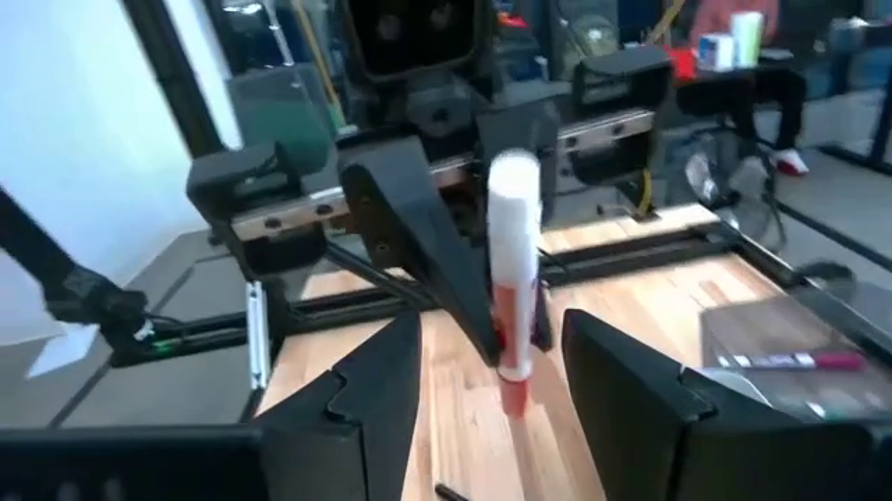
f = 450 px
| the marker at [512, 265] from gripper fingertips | 2 centimetres |
